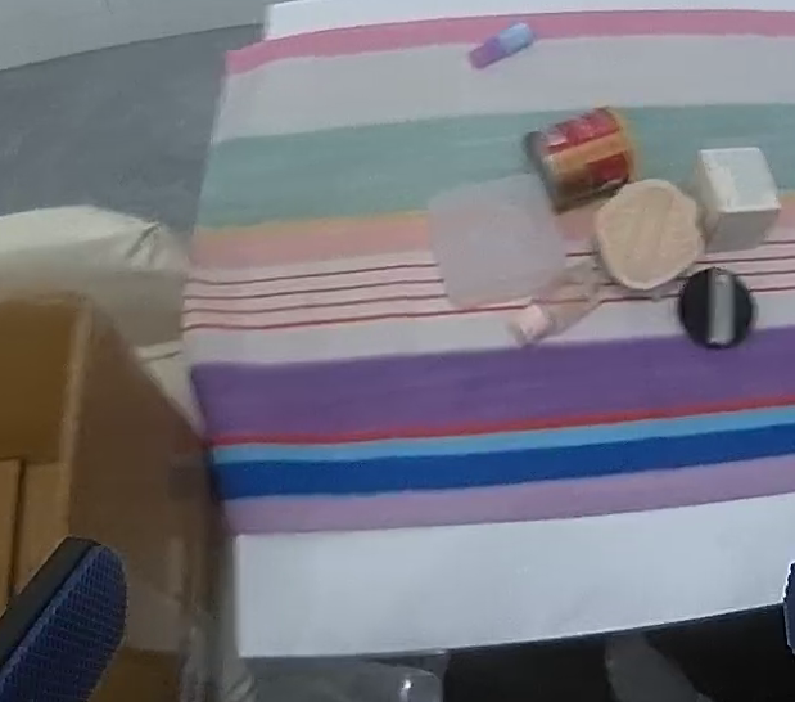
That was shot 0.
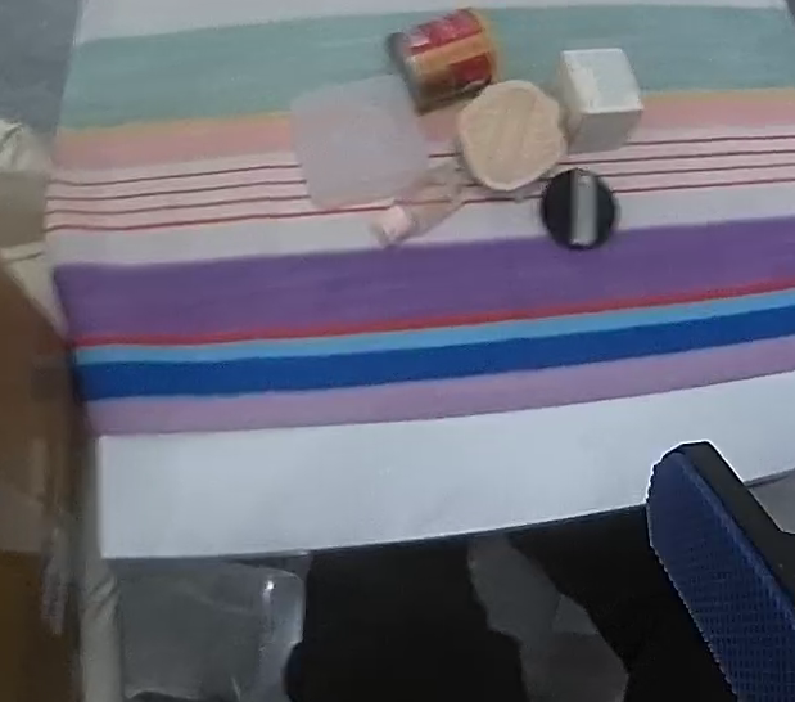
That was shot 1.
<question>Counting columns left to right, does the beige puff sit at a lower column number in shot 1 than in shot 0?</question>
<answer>yes</answer>
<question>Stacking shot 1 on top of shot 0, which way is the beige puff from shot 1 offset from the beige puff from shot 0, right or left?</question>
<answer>left</answer>
